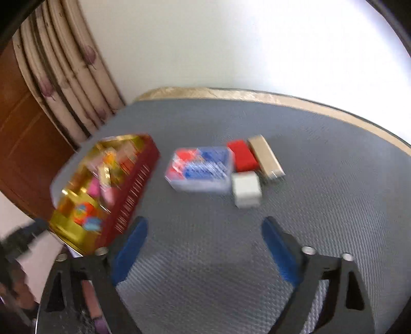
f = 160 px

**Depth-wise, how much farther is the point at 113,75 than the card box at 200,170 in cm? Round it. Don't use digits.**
Forty-five centimetres

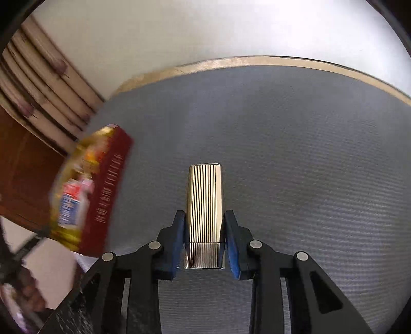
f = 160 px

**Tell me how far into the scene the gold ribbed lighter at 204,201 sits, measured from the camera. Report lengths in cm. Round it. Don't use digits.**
Eleven centimetres

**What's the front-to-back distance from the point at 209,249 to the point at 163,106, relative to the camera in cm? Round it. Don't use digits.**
Twenty-three centimetres

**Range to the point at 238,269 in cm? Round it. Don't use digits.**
Seven centimetres

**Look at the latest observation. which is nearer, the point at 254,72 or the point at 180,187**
The point at 180,187

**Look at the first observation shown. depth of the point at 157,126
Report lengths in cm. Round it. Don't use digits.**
Forty centimetres

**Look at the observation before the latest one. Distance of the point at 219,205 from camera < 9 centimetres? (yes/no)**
No

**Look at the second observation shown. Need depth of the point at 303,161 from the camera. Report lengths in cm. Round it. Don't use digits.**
Sixteen centimetres

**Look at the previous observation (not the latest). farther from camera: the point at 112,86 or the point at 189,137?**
The point at 112,86

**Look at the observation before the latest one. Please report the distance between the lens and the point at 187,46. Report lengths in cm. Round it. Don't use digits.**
Forty centimetres

